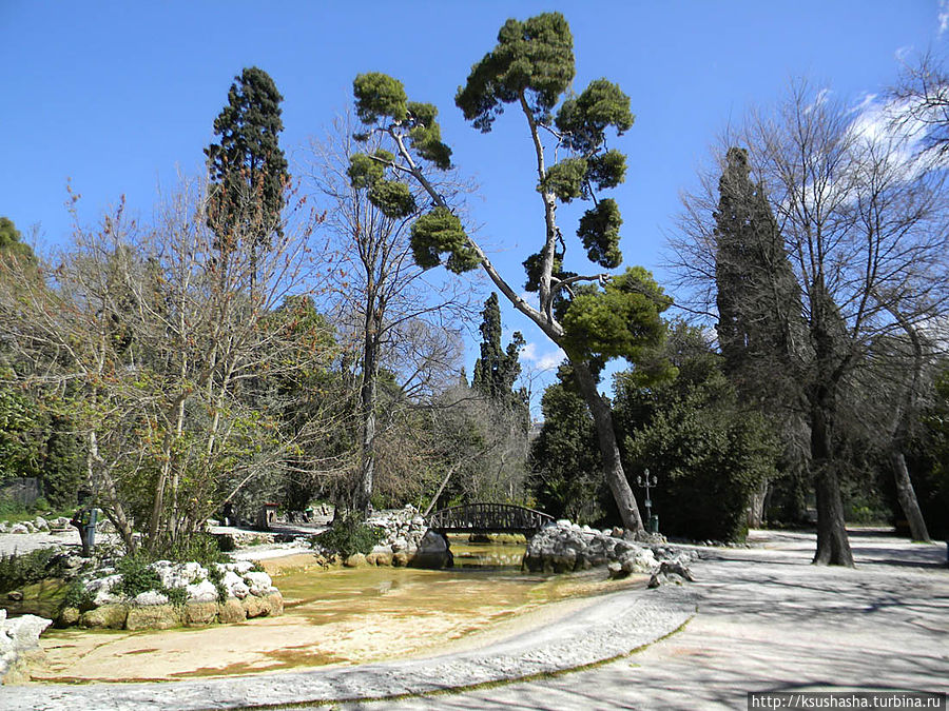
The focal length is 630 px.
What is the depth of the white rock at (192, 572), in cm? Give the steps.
Opposite edges: (175, 574), (208, 574)
True span ≈ 43.5 cm
Span in the image = 208 - 175 = 33 px
Distance from the camera = focal length × true span / span in the image = 630 × 43.5 / 33 = 830.5 cm
